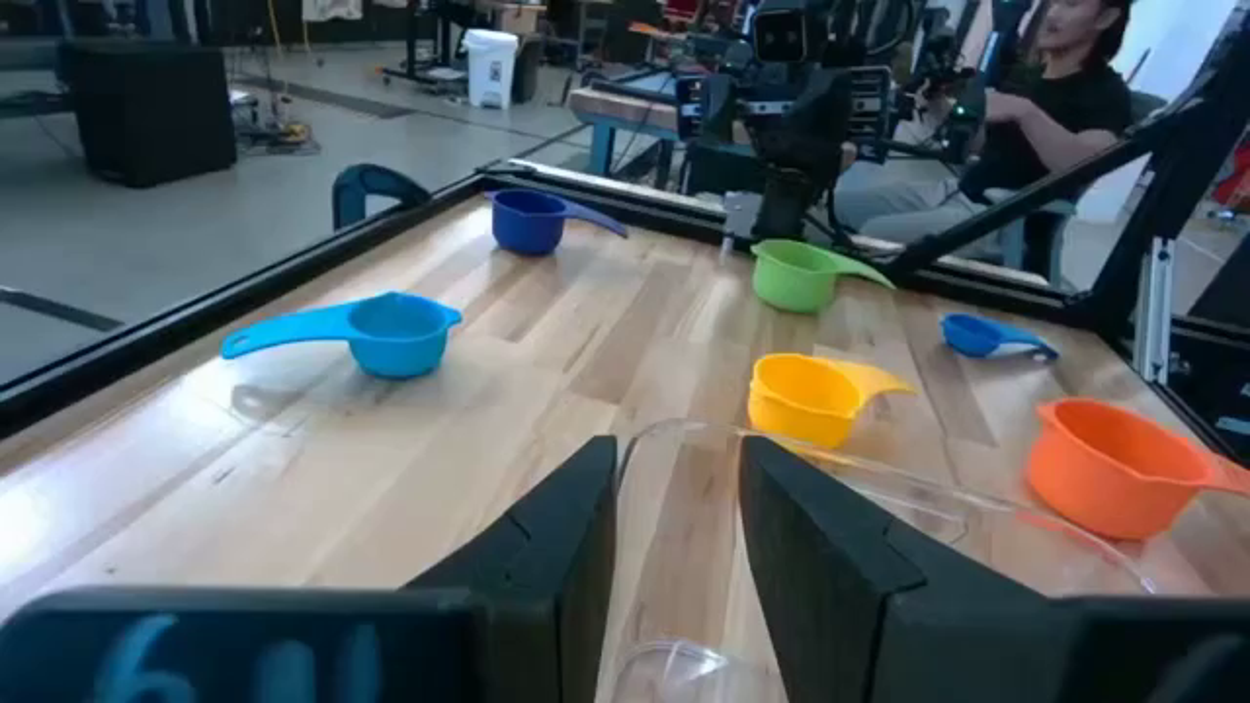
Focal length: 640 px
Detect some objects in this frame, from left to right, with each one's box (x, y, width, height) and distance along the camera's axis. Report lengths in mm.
black box: [61, 39, 175, 148]; 2739 mm
small blue measuring cup: [221, 293, 240, 86]; 423 mm
blue chair: [332, 164, 100, 66]; 645 mm
white bucket: [463, 29, 55, 80]; 5136 mm
dark blue measuring cup: [486, 189, 141, 67]; 606 mm
yellow measuring cup: [748, 353, 166, 96]; 428 mm
small blue measuring cup: [941, 314, 118, 45]; 575 mm
orange measuring cup: [1027, 398, 223, 141]; 365 mm

